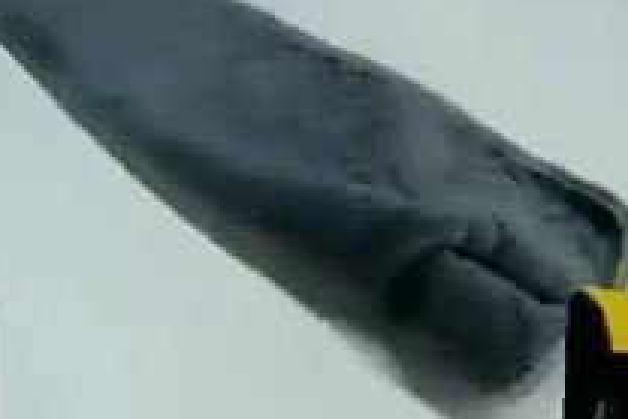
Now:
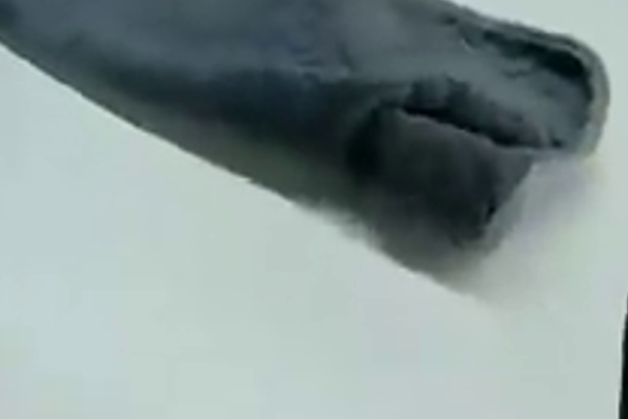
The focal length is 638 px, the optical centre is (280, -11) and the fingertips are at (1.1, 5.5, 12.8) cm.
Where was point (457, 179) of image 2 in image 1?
[496, 332]
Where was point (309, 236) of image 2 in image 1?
[335, 359]
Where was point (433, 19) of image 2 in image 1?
[480, 148]
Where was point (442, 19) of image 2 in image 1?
[489, 150]
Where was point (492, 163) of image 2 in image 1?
[532, 322]
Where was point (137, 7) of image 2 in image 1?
[185, 75]
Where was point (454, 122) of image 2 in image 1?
[500, 272]
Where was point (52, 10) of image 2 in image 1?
[97, 58]
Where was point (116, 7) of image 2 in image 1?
[163, 70]
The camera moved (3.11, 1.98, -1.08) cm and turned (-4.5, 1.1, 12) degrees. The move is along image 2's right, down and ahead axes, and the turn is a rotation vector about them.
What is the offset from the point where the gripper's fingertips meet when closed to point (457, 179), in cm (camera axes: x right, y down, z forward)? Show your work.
Same point in image 1: (496, 332)
Lens distortion: too large to triangulate
Depth ≈ 20.7 cm
Right of the camera ≈ 6.1 cm
Down from the camera ≈ 6.6 cm
Offset = (right, down, depth) - fingertips = (6.1, 6.6, 20.7) - (1.1, 5.5, 12.8) = (5.0, 1.1, 7.9) cm
Would closing now pinch that exact spot? no
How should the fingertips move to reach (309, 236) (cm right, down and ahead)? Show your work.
Same point in image 1: (335, 359)
Lens distortion: too large to triangulate
Depth ≈ 22.4 cm
Right of the camera ≈ 1.1 cm
Down from the camera ≈ 9.2 cm
Offset = (right, down, depth) - fingertips = (1.1, 9.2, 22.4) - (1.1, 5.5, 12.8) = (0.0, 3.7, 9.6) cm
Would closing now pinch that exact spot? no
